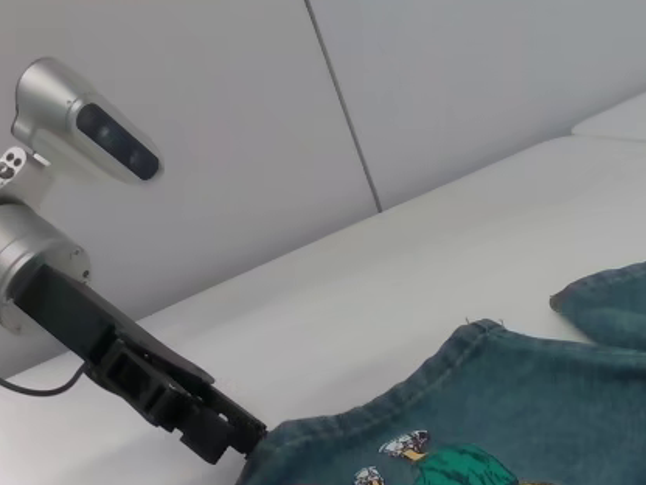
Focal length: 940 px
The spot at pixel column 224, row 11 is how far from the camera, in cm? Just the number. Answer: 83.3
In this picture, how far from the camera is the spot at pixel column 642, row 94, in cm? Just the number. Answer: 95.6
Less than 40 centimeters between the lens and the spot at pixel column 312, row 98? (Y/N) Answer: N
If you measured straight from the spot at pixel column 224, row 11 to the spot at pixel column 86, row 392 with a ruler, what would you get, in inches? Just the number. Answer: 13.6
